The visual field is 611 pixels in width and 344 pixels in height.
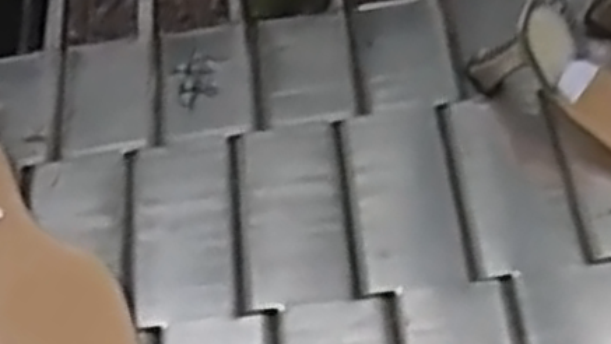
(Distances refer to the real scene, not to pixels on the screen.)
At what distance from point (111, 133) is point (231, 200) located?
3.67 inches

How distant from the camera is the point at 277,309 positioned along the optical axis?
0.557 m

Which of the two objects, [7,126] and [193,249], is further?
[7,126]

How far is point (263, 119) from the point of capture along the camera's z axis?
64.0cm

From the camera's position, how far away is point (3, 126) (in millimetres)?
662

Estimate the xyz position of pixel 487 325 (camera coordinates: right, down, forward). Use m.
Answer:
(0.098, 0.082, 0.551)

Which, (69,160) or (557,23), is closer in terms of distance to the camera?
(557,23)

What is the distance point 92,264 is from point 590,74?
30.1cm

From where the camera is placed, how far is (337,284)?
22.15 inches

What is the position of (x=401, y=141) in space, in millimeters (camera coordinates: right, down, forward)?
(58, -18, 621)

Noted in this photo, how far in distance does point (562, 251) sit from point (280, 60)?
21.6 cm

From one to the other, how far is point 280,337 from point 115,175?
0.154 meters

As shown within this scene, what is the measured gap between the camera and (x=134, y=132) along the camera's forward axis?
25.30 inches

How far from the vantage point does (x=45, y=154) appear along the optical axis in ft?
2.108

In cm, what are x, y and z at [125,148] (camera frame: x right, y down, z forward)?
(-11.0, -1.4, 63.6)

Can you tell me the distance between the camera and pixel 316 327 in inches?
21.57

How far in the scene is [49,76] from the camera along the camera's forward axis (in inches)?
27.16

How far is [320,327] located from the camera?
0.547 metres

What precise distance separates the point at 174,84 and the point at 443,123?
17.4 centimetres

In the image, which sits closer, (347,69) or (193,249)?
(193,249)

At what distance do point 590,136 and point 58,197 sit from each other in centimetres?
31.3
